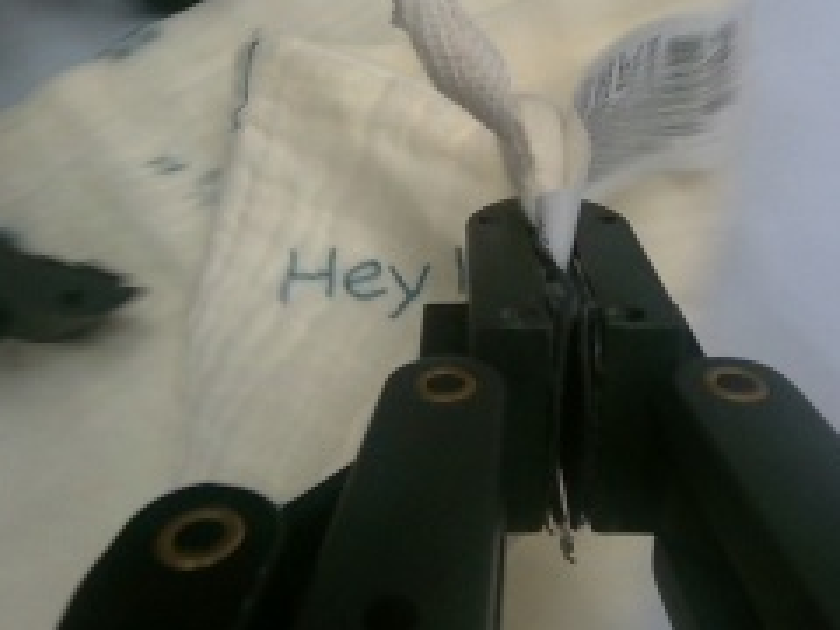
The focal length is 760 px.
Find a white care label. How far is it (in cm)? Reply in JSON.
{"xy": [652, 96], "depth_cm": 15.1}
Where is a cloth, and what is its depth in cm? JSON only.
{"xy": [246, 162], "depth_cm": 15.6}
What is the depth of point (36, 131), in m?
0.17
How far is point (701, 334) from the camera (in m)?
0.15
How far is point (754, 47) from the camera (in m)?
0.19
